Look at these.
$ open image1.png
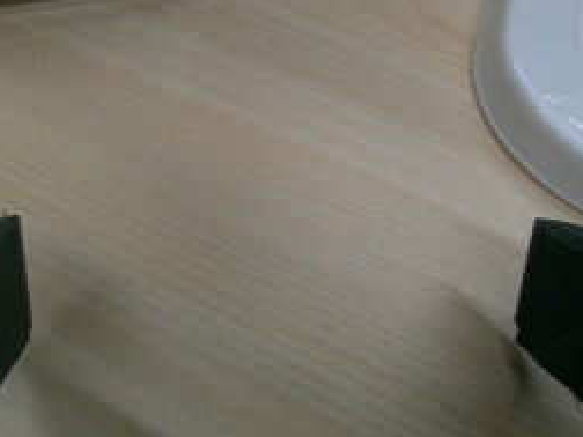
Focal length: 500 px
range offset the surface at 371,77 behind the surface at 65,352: 1.5 inches.
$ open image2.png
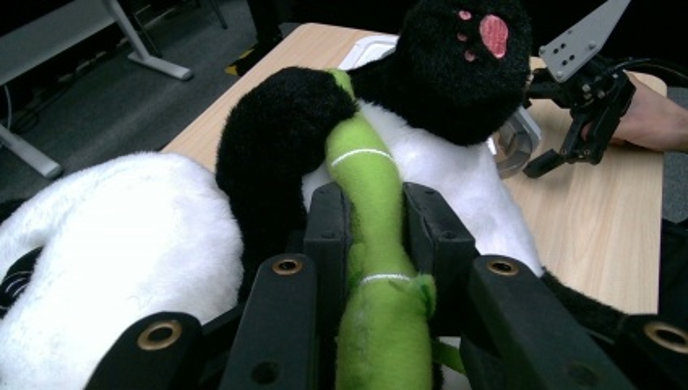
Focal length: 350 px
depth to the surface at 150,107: 67.5 inches.
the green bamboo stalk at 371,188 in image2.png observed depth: 3.7 inches.
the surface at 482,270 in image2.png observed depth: 2.7 inches.
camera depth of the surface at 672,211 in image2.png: 45.3 inches.
